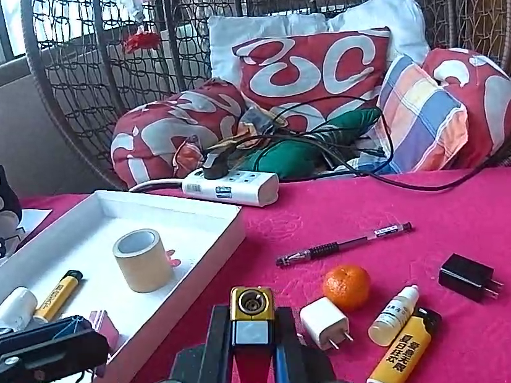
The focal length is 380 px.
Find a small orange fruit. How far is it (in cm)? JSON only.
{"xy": [346, 283], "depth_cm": 29.4}
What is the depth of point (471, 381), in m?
0.216
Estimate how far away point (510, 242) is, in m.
0.318
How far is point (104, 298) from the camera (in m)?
0.378
